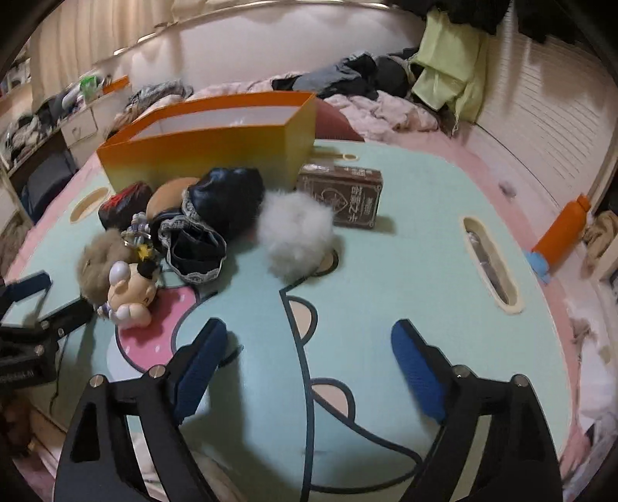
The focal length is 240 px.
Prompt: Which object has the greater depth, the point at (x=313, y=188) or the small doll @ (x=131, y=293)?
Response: The point at (x=313, y=188)

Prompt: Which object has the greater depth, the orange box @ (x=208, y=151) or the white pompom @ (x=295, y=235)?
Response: The orange box

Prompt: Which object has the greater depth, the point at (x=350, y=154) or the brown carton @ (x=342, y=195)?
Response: The point at (x=350, y=154)

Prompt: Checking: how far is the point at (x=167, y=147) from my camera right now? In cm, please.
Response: 16.2 centimetres

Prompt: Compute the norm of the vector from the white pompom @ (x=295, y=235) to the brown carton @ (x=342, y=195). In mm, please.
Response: 47 millimetres

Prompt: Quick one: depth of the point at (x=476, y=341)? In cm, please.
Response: 10.8 centimetres

